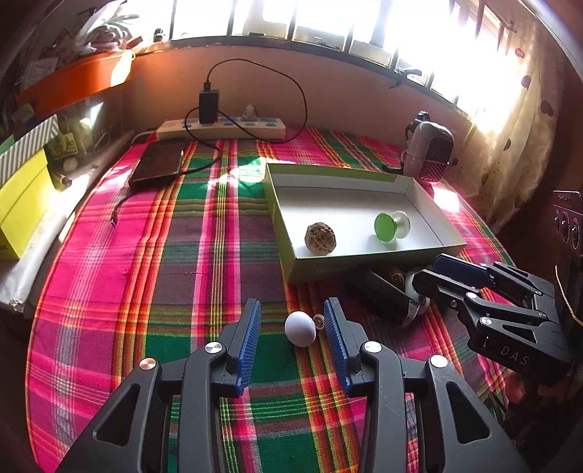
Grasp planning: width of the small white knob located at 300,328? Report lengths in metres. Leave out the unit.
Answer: 0.022
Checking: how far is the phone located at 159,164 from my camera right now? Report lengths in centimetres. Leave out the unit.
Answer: 26.6
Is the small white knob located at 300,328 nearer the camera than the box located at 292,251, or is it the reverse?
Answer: small white knob
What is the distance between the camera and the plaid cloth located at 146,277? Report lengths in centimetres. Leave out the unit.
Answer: 16.6
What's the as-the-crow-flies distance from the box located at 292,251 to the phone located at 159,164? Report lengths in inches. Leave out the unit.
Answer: 9.7
